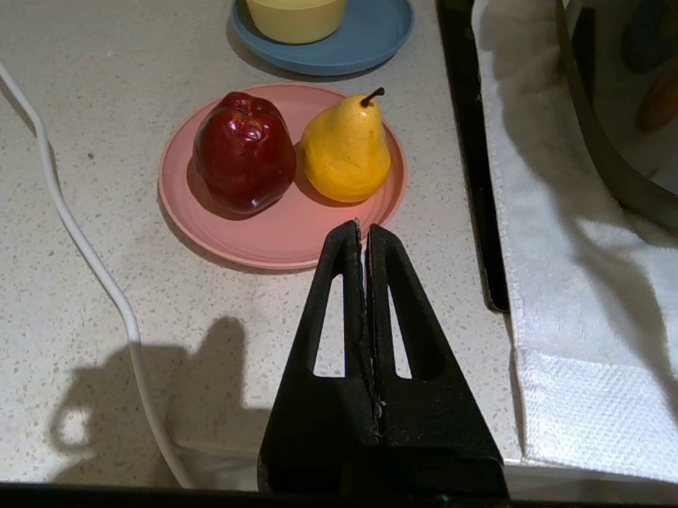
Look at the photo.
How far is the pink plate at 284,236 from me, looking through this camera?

Around 13.1 inches.

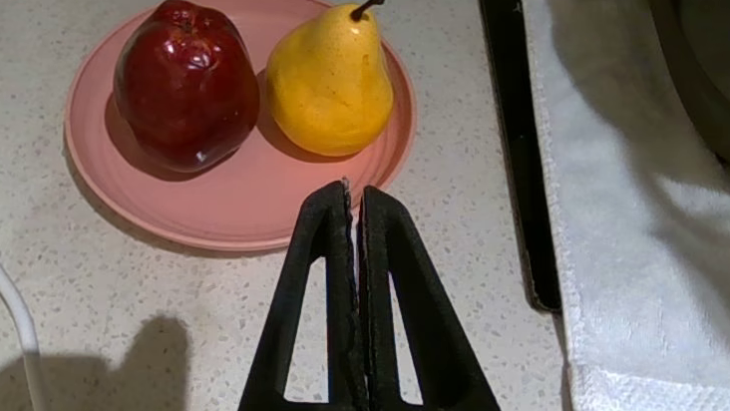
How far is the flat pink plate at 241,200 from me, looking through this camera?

Around 13.0 inches.

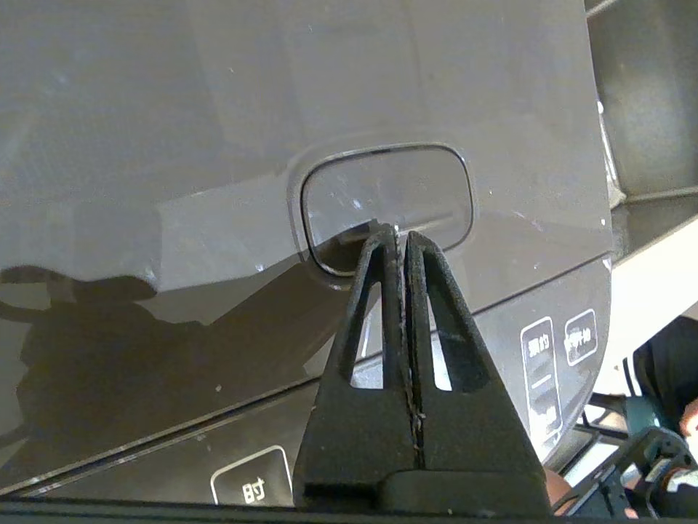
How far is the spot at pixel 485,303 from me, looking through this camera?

Around 6.0 inches.

